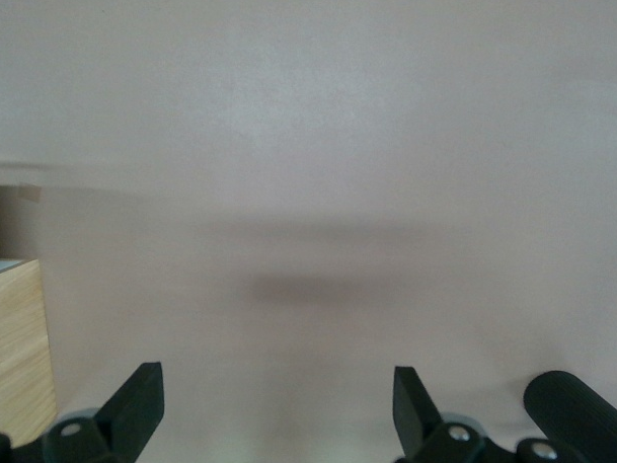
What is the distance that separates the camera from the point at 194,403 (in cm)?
60.6

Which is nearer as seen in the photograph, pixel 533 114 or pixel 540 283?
pixel 533 114

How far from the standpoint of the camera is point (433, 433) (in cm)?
11.0

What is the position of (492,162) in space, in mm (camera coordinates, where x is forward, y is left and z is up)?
(536, -253, 95)

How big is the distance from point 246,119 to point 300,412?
448 millimetres

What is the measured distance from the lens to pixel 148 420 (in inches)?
5.83

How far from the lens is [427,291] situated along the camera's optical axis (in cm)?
57.2

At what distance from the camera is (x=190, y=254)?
55.8 cm

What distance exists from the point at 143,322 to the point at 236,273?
0.527 ft

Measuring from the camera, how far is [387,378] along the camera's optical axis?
0.600 m

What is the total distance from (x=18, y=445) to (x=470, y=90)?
2.535 ft

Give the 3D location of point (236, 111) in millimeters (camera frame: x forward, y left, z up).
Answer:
(520, 96, 159)

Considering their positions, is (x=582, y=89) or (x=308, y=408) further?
(x=308, y=408)

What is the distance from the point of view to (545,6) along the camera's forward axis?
0.496 metres

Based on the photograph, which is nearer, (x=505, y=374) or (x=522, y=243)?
(x=522, y=243)

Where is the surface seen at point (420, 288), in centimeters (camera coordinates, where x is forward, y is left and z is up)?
(57.1, -16.4, -8.3)

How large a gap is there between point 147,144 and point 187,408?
40.3 centimetres

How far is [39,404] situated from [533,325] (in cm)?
73.8

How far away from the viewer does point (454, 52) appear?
1.662ft

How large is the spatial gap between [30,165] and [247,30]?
347 mm

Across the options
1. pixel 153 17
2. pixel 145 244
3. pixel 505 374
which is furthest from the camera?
pixel 505 374

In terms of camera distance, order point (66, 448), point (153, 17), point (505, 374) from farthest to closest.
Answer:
1. point (505, 374)
2. point (153, 17)
3. point (66, 448)

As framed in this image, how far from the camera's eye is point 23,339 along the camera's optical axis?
53.2 cm
